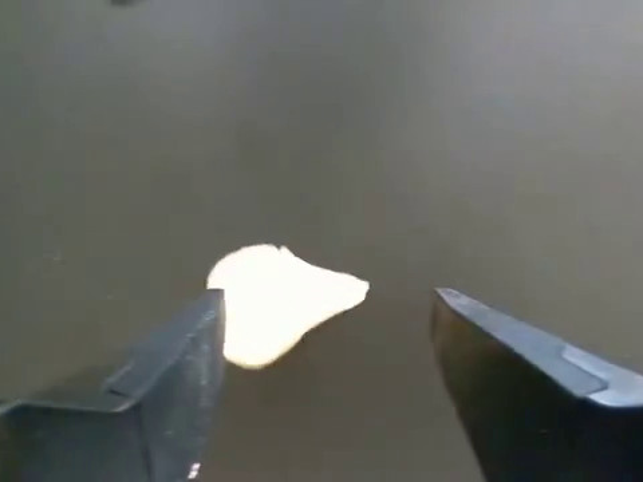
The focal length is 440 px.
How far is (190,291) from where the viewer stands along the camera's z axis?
18.9 centimetres

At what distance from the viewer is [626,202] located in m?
0.201

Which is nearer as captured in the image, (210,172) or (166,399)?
(166,399)

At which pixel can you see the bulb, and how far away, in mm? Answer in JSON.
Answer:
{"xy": [272, 301], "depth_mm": 179}

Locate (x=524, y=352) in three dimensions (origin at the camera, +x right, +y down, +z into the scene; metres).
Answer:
(0.034, 0.019, 0.075)

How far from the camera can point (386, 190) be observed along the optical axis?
0.660 feet

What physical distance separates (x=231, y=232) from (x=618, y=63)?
206 millimetres

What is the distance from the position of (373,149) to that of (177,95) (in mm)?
101

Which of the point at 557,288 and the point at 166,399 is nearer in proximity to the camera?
the point at 166,399

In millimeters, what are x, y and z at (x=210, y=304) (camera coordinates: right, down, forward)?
(-24, 14, 94)

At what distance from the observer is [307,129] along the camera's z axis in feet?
0.684

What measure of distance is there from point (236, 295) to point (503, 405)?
0.120 m

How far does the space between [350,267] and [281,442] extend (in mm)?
78

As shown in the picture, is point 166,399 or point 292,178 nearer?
point 166,399

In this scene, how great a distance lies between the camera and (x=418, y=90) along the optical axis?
21.4 cm

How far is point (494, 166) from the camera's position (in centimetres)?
20.5

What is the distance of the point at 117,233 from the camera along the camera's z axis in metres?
0.195

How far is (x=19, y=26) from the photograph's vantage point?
0.222 m
